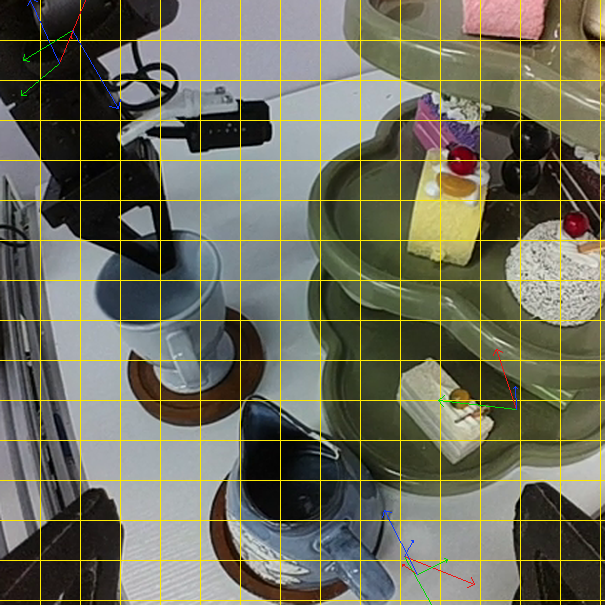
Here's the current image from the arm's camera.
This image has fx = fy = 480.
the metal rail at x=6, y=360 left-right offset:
left 278 mm
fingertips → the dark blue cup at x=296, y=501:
215 mm
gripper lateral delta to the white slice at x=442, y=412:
right 80 mm
